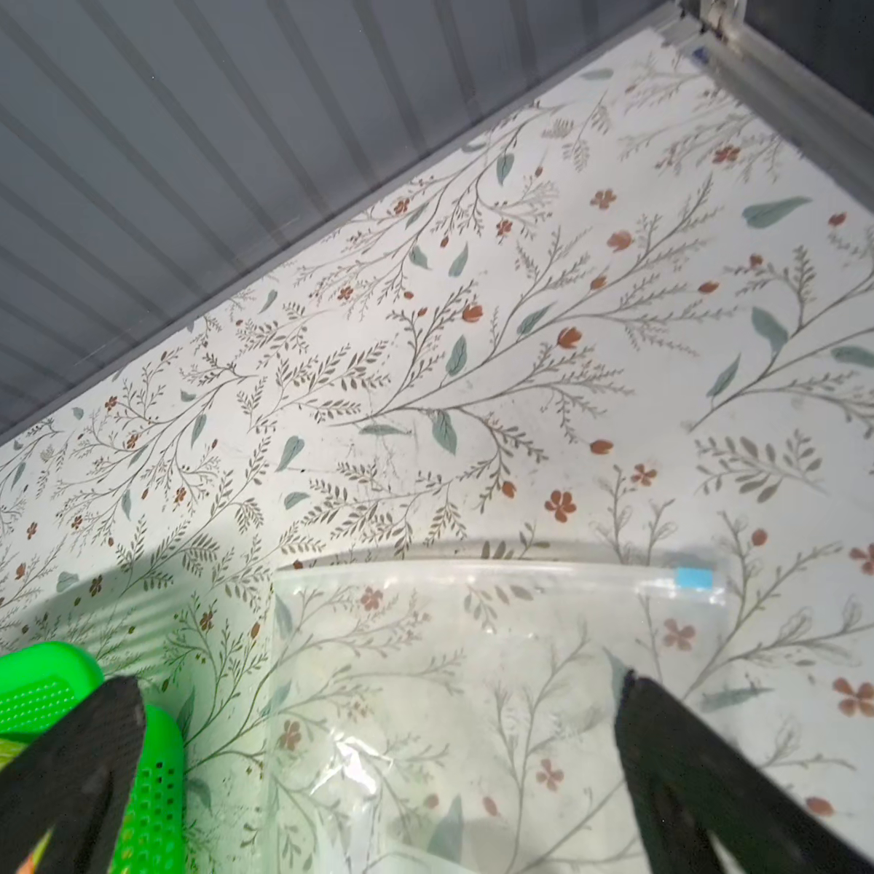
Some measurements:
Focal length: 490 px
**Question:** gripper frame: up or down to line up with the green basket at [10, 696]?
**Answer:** down

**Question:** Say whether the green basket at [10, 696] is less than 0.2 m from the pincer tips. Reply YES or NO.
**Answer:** NO

